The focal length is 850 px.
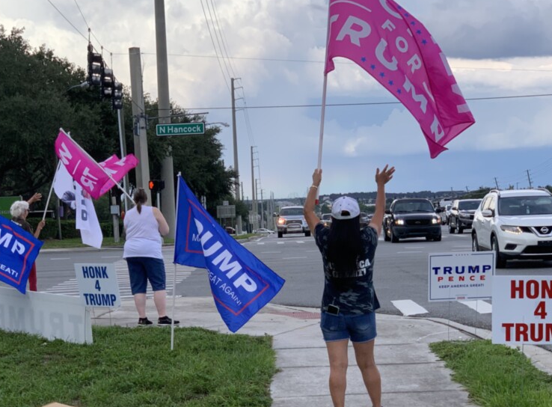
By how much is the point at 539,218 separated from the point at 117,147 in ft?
120

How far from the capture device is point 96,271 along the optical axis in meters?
10.1

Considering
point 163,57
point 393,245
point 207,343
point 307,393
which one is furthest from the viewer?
point 163,57

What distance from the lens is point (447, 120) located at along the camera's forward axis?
25.1ft

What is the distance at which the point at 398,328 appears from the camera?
10.5m

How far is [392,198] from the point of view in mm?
44743

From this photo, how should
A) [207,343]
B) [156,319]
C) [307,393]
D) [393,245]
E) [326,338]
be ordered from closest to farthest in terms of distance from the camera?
[326,338] → [307,393] → [207,343] → [156,319] → [393,245]

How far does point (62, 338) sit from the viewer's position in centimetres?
925

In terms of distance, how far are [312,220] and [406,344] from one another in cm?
358

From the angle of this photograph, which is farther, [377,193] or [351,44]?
[351,44]

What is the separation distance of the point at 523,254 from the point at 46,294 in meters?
11.4

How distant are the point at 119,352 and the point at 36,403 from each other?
6.19 ft

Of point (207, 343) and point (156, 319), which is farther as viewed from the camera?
point (156, 319)

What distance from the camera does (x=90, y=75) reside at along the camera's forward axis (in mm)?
28536

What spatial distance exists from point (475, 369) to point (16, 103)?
129ft

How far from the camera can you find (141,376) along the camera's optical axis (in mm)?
7271

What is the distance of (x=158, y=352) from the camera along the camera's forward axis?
8490mm

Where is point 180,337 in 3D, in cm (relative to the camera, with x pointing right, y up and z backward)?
(-105, -148, -940)

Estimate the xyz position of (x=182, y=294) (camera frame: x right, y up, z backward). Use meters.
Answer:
(-1.81, -1.76, -16.44)

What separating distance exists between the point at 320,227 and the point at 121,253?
29384 millimetres

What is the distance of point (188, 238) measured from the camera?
28.7 feet

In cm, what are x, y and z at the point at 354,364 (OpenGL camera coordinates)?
(76, -155, -821)

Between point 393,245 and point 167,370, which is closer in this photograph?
point 167,370
